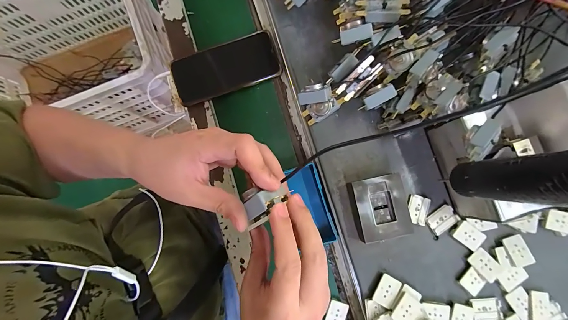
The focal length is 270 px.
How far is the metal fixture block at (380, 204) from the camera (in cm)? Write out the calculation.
Opposite edges: (373, 177), (387, 239)
True span ≈ 8.4 cm
Span in the image = √((387 - 373)² + (239 - 177)²) = 64 px
Distance from the camera = focal length × true span / span in the image = 270 × 8.4 / 64 = 35.4 cm
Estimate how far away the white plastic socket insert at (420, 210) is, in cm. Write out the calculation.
Opposite edges: (420, 195), (413, 223)
True span ≈ 4.0 cm
Span in the image = √((420 - 413)² + (223 - 195)²) = 29 px
Distance from the camera = focal length × true span / span in the image = 270 × 4.0 / 29 = 37.2 cm
